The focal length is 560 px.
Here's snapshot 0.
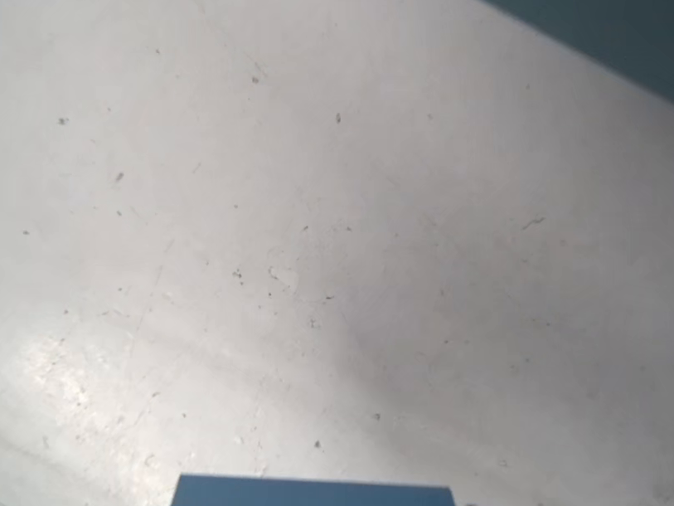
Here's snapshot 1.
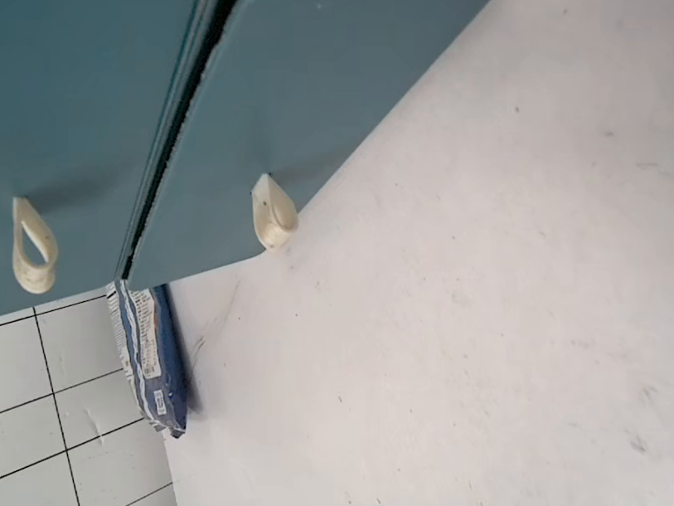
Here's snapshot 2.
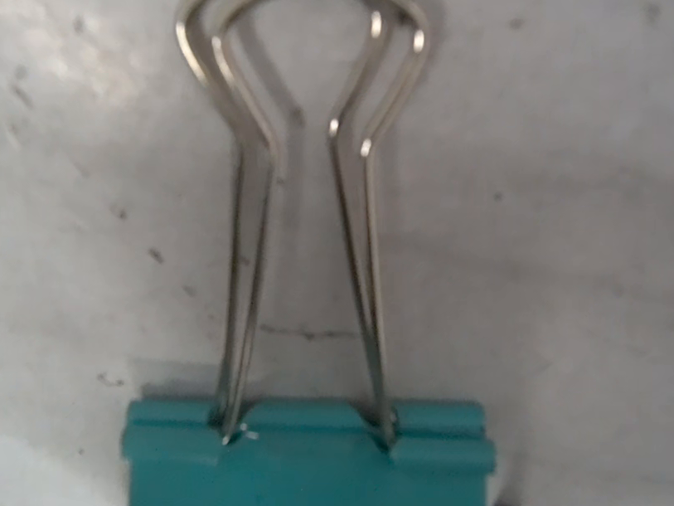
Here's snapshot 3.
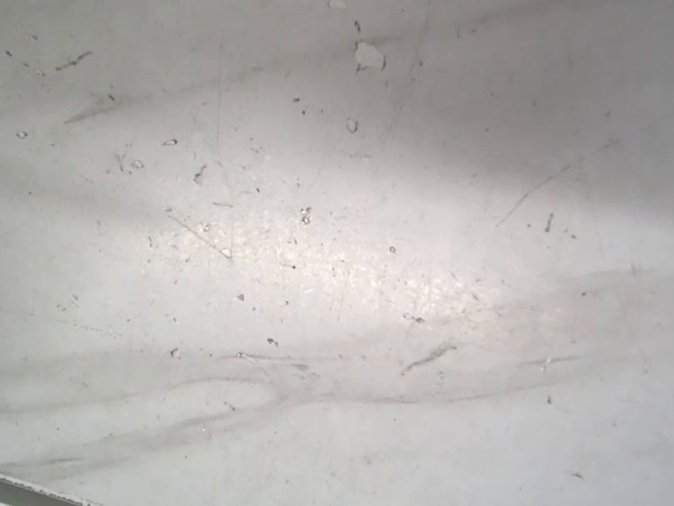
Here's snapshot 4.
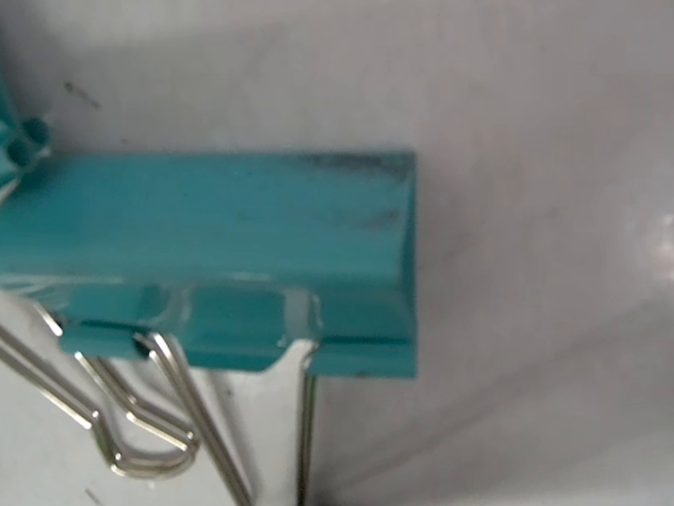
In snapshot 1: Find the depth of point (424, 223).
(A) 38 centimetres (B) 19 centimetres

B

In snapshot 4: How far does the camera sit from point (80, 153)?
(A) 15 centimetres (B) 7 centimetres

B

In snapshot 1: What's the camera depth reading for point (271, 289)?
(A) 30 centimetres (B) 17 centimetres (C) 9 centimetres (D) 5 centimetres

A

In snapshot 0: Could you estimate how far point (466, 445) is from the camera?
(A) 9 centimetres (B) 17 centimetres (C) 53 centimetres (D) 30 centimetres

B

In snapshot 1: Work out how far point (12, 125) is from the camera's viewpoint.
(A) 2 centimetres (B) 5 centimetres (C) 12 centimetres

C

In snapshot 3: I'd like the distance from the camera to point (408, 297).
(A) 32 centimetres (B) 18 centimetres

B

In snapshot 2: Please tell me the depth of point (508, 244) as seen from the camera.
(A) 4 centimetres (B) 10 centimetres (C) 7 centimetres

C

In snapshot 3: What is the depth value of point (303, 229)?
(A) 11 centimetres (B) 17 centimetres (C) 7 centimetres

B

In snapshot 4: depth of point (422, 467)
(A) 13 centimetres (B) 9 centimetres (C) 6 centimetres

B

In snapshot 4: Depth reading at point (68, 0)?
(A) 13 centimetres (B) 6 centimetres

B

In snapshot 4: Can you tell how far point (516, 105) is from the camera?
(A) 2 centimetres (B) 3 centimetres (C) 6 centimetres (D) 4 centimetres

C

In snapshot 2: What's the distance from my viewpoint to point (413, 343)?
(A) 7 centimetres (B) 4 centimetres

A

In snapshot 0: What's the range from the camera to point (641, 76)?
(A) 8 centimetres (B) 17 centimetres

B

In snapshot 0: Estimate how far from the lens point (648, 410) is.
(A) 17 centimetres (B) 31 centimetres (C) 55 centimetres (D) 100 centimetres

A

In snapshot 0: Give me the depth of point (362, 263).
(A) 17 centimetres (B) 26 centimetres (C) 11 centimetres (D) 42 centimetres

A

